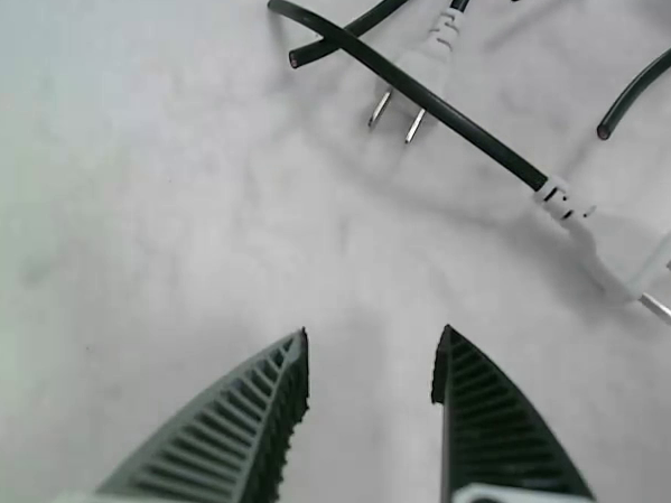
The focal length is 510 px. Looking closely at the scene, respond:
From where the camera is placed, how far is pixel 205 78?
6.32 inches

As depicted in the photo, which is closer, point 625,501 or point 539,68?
point 625,501

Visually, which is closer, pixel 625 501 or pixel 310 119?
pixel 625 501

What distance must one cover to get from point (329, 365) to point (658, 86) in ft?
0.387

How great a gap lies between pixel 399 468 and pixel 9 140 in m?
0.157

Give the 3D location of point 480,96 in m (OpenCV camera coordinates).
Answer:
(0.041, -0.044, 0.147)

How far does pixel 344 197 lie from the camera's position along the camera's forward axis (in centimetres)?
14.7

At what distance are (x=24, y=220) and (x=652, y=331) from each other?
18.3cm

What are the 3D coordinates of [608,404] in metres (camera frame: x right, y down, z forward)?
(0.068, 0.038, 0.129)

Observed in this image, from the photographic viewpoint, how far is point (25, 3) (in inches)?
6.83

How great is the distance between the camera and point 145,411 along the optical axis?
142 mm

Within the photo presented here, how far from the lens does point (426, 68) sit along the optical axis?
0.146 meters

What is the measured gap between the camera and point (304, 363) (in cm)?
11.7

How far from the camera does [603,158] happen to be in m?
0.140

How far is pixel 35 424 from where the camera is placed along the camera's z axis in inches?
5.72

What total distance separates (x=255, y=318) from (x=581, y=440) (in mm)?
89
